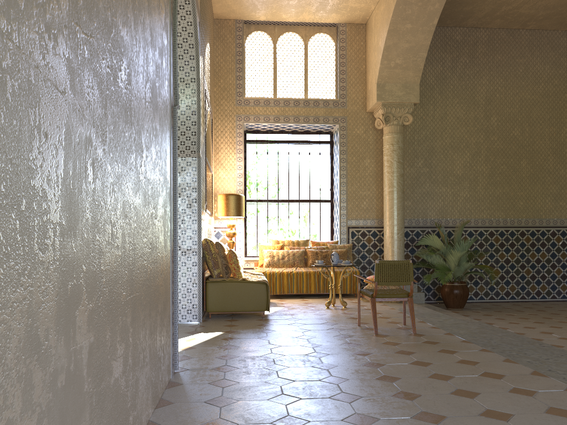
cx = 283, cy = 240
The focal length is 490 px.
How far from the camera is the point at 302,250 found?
13.7 metres

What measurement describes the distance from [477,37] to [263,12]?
21.4 feet

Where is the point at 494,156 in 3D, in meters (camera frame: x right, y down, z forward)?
(6.42, -2.54, 14.90)

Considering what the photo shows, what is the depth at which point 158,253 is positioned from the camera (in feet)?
15.3

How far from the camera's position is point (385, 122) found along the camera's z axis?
13619mm

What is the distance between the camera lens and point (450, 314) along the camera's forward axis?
1140cm

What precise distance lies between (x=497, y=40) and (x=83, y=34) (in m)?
15.4

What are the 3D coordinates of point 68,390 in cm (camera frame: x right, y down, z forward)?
(-98, 69, 224)

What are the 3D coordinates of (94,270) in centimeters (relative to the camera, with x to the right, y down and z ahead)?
(-102, 16, 265)

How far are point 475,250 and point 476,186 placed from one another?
92.1 inches

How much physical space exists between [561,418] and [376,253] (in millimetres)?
10481

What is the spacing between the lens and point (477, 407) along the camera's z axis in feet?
14.6

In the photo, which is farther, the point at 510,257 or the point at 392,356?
the point at 510,257

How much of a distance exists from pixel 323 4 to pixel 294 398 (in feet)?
38.6

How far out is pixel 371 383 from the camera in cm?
524

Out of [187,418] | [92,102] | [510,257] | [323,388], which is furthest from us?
[510,257]

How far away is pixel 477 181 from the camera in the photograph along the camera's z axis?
14.9 metres

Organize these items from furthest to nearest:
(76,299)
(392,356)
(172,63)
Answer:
1. (392,356)
2. (172,63)
3. (76,299)

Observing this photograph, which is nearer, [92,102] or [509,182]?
[92,102]

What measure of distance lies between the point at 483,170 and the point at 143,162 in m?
13.1

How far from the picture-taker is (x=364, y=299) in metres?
12.2

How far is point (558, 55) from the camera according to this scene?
15.1 m
